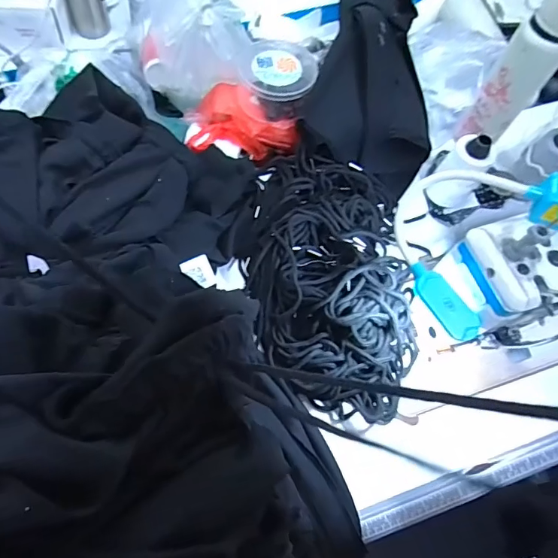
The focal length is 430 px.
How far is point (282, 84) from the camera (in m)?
0.636
